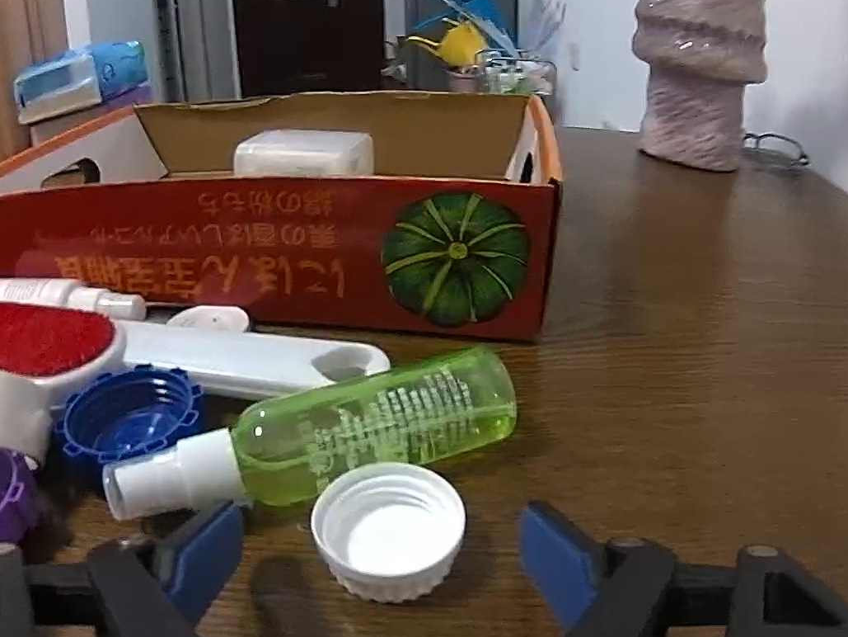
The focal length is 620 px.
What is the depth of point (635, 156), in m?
0.54
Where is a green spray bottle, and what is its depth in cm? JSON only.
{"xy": [373, 422], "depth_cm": 18.2}
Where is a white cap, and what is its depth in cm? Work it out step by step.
Location: (389, 529)
Endpoints: (310, 525), (463, 539)
Size in the image = √((463 - 310)² + (539 - 525)²) = 154 px
Actual size ≈ 4.2 cm
Distance from the camera = focal length × actual size / size in the image = 620 × 4.2 / 154 = 16.9 cm
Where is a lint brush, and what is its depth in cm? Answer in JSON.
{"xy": [11, 339], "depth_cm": 22.5}
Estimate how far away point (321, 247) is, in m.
0.26
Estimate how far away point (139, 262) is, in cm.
27.4
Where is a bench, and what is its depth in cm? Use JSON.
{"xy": [752, 390], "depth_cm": 23.0}
